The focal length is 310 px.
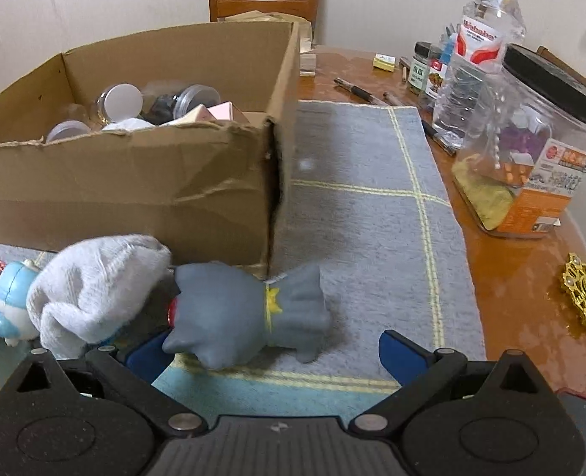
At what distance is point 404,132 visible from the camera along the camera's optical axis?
0.315 meters

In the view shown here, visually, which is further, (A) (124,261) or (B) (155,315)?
(B) (155,315)

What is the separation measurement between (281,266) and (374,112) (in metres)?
0.242

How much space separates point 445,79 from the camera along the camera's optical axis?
11.42 inches

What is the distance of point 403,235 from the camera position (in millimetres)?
215

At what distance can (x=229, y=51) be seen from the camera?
10.58 inches

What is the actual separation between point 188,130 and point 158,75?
0.250m

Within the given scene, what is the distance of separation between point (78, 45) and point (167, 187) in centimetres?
148.2

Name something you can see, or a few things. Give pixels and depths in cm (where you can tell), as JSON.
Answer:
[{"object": "wooden table", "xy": [513, 288], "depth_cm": 19.3}, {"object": "water bottle", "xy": [479, 53]}, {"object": "cloth", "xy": [374, 204], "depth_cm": 23.5}, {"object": "white sock", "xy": [94, 285], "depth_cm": 11.0}, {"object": "black-lidded plastic jar", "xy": [534, 146], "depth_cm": 16.5}]

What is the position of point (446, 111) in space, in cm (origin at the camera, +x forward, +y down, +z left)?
(30.2, -14.4, -17.2)

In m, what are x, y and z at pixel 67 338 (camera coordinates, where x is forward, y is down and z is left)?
(0.113, 0.045, 0.105)

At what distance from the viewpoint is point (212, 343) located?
11.0 centimetres

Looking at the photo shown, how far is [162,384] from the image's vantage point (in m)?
0.140

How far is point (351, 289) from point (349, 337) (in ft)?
0.102

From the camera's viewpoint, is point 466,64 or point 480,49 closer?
point 480,49

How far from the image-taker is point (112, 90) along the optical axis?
23.1cm

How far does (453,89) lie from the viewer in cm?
27.8

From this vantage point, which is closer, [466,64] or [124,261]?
[124,261]
